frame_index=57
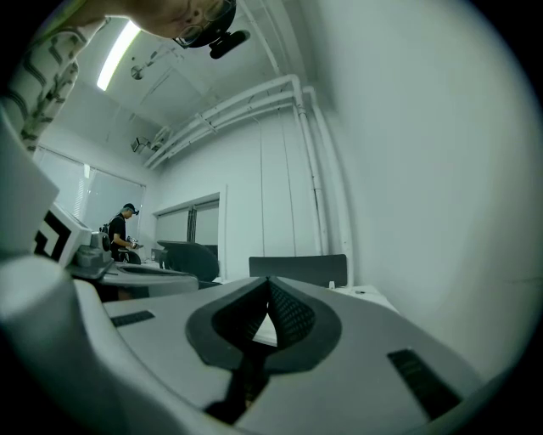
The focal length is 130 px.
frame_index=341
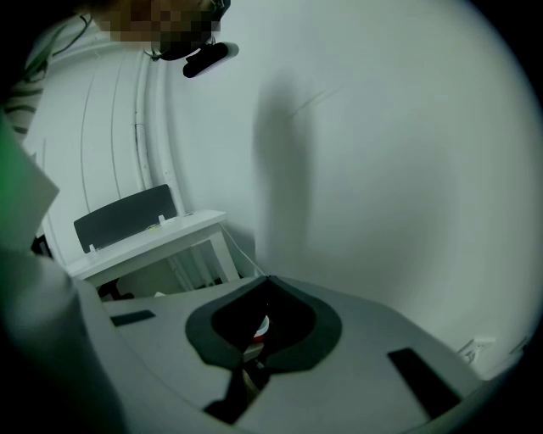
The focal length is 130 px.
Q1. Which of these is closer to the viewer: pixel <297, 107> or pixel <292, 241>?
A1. pixel <297, 107>

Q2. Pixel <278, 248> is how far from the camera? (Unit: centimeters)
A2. roughly 49.1 cm

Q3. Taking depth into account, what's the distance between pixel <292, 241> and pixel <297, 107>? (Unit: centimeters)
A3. roughly 37.9 cm

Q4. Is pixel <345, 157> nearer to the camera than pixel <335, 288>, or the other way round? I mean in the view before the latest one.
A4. pixel <335, 288>

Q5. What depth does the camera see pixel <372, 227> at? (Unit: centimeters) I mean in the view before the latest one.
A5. roughly 88.4 cm

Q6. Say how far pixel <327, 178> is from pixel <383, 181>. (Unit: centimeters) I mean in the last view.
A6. roughly 11.2 cm

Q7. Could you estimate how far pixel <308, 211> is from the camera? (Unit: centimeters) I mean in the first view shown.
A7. roughly 111.1 cm

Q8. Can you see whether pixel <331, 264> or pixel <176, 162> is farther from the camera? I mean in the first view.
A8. pixel <176, 162>

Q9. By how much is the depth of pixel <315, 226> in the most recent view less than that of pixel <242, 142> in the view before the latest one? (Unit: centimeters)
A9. 125.5 cm

